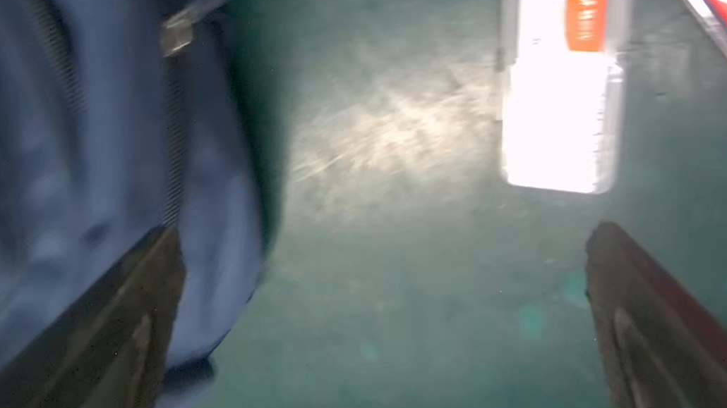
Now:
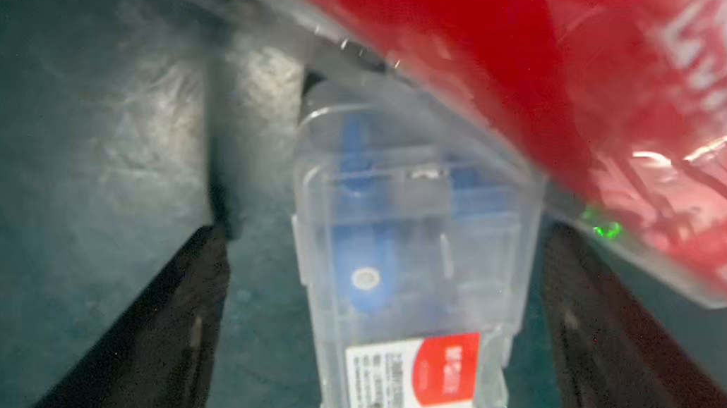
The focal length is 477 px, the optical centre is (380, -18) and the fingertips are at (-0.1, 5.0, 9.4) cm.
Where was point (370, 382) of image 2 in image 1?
[536, 14]
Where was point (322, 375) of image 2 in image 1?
[507, 13]
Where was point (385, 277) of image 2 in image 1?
out of view
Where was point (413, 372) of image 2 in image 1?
[564, 12]
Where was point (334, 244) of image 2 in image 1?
out of view
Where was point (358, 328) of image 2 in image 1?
out of view
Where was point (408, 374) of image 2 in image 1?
[561, 12]
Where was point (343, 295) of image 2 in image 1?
out of view
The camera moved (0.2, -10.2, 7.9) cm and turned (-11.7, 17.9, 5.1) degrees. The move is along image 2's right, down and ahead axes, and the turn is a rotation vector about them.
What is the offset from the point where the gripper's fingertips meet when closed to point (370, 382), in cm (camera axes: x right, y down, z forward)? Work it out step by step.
In image 1: (536, 14)
Lens distortion: small
Corrected for the turn = (536, 14) rotated by (11.7, -17.9, -5.1) degrees = (380, -91)
Shift in y = -91 − 382 = -473 px
Pixels from centre = -91 − (-18) = -73 px
Depth = (focal length × move down − pixels from centre × move ahead) ÷ shift = (477 × (-10.2) − (-73) × 7.9) ÷ (-473) = (-4865.4 − (-576.7)) ÷ (-473) = -4288.7 ÷ (-473) = 9.1 cm
Right of the camera ≈ -0.2 cm
Down from the camera ≈ 7.2 cm
Offset = (right, down, depth) − fingertips = (-0.2, 7.2, 9.1) − (-0.1, 5.0, 9.4) = (-0.1, 2.2, -0.3) cm
Between the fingers? maybe
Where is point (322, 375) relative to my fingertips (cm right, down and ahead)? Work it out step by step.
In image 1: (507, 13)
Lens distortion: small
Corrected for the turn = (507, 13) rotated by (11.7, -17.9, -5.1) degrees = (353, -90)
Shift in y = -90 − 375 = -465 px
Pixels from centre = -90 − (-18) = -72 px
Depth = (focal length × move down − pixels from centre × move ahead) ÷ shift = (477 × (-10.2) − (-72) × 7.9) ÷ (-465) = (-4865.4 − (-568.8)) ÷ (-465) = -4296.6 ÷ (-465) = 9.2 cm
Right of the camera ≈ -1.2 cm
Down from the camera ≈ 7.2 cm
Offset = (right, down, depth) − fingertips = (-1.2, 7.2, 9.2) − (-0.1, 5.0, 9.4) = (-1.1, 2.2, -0.2) cm
Between the fingers? no
